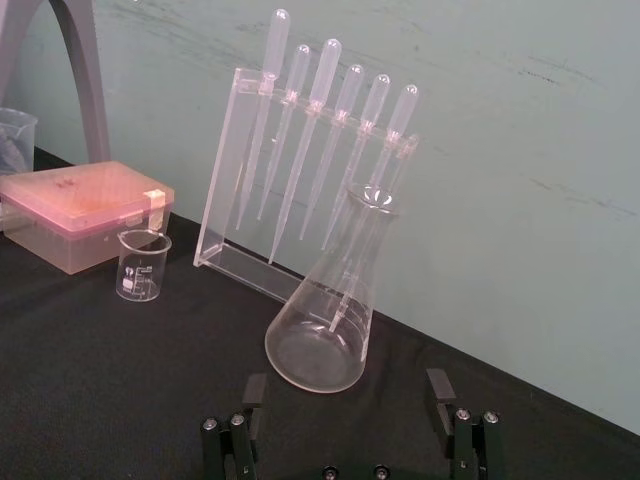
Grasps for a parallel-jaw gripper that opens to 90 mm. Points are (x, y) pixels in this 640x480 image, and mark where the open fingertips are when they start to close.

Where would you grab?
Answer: [[99, 267], [179, 273]]

